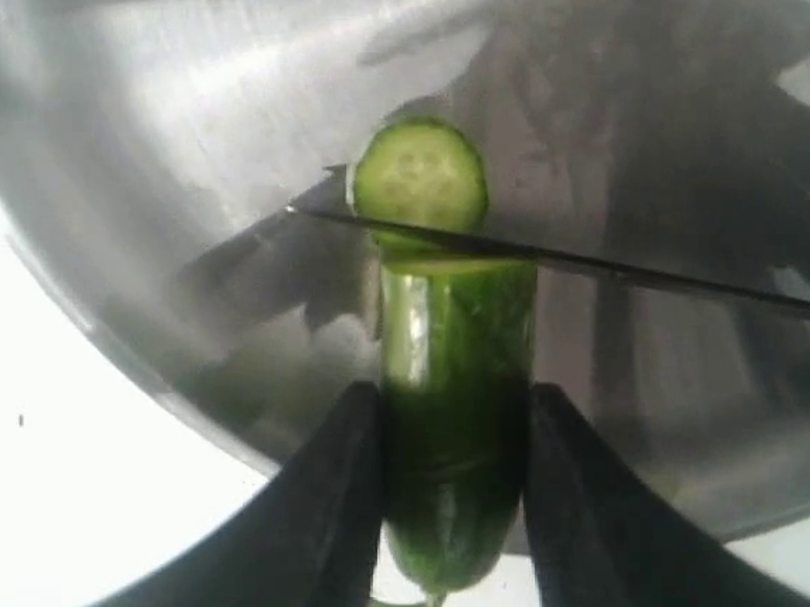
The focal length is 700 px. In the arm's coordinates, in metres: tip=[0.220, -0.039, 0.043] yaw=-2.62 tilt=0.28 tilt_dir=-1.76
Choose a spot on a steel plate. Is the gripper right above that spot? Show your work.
Steel plate: at (165, 97)
Where the gripper would land: (454, 433)
Offset right in the picture ~ -0.049 m
Offset up in the picture ~ 0.058 m
Picture right, in the arm's axes = (cos(yaw), sin(yaw)) = (cos(-2.62), sin(-2.62)) = (-0.867, -0.498)
Picture up, in the arm's axes = (-sin(yaw), cos(yaw)) = (0.498, -0.867)
Move = offset right * picture right + offset up * picture up = -0.049 * (-0.867, -0.498) + 0.058 * (0.498, -0.867) = (0.071, -0.026) m
Goal = tip + move = (0.220, -0.039) + (0.071, -0.026) = (0.291, -0.065) m
Length of the move = sqrt(0.071**2 + (-0.026)**2) = 0.076 m
Lined up (within 0.02 m)? 0.076 >= 0.02, so no
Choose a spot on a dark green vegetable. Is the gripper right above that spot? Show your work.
Dark green vegetable: at (454, 423)
Where the gripper would land: (454, 433)
Offset right in the picture ~ -0.004 m
Offset up in the picture ~ 0.009 m
Picture right, in the arm's axes = (cos(yaw), sin(yaw)) = (cos(-2.62), sin(-2.62)) = (-0.867, -0.498)
Picture up, in the arm's axes = (-sin(yaw), cos(yaw)) = (0.498, -0.867)
Move = offset right * picture right + offset up * picture up = -0.004 * (-0.867, -0.498) + 0.009 * (0.498, -0.867) = (0.008, -0.006) m
Goal = tip + move = (0.220, -0.039) + (0.008, -0.006) = (0.228, -0.045) m
Length of the move = sqrt(0.008**2 + (-0.006)**2) = 0.010 m
Lined up (within 0.02 m)? 0.010 < 0.02, so yes
